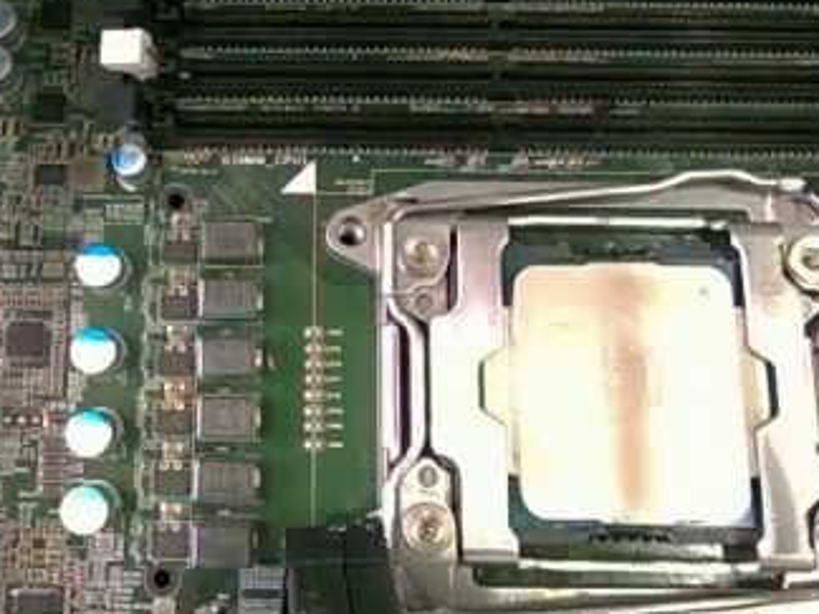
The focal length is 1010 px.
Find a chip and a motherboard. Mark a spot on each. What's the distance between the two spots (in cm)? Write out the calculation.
Chip: at (226, 418), depth ~ 17.1 cm
Motherboard: at (147, 213), depth ~ 18.6 cm
Difference across the image ~ 3.8 cm
Depth difference = 18.6 - 17.1 = 1.5 cm
Straight-line distance = sqrt(difference across the image**2 + depth difference**2) = sqrt(3.8**2 + 1.5**2) = 4.1 cm
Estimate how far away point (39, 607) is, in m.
0.169
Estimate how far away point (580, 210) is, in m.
0.181
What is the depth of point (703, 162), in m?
0.186
